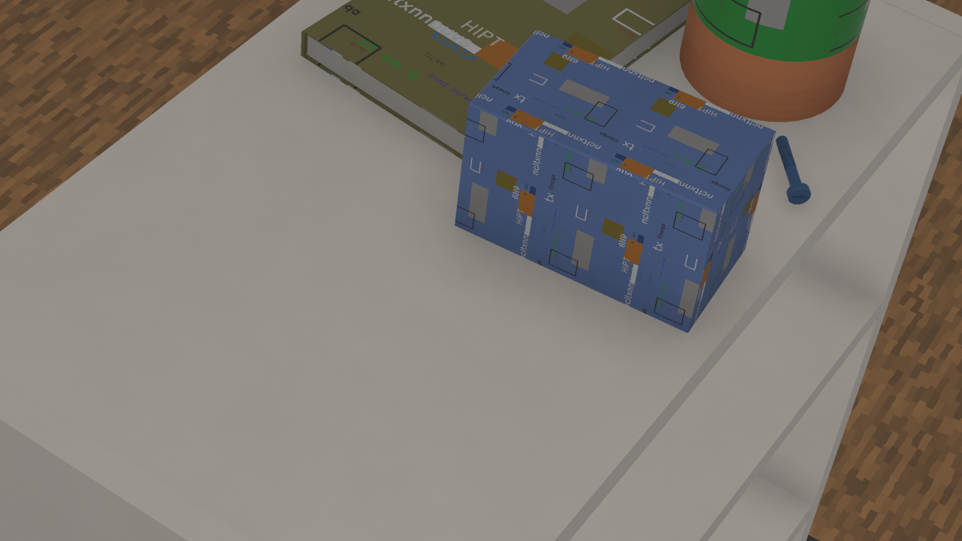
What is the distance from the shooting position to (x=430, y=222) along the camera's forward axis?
93.3 centimetres

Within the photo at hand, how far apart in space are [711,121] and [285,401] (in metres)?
0.23

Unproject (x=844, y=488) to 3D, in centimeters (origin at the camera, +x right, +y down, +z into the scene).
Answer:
(47.0, 28.2, 256.3)

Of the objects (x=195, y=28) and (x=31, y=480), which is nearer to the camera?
(x=31, y=480)

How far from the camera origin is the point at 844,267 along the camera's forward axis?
3.989ft

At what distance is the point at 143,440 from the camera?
82.8 centimetres

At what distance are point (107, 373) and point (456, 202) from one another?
0.628 feet

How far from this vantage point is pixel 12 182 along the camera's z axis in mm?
2815

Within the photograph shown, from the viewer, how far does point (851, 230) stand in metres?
1.19

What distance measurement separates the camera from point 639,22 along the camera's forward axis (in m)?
1.03

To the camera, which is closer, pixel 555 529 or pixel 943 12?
pixel 555 529

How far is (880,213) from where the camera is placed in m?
1.17

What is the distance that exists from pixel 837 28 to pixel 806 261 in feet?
0.94

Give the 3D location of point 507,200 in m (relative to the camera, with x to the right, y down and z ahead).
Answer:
(0.012, -0.032, 0.903)

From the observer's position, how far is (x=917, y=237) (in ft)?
9.53

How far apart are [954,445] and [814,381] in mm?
1539
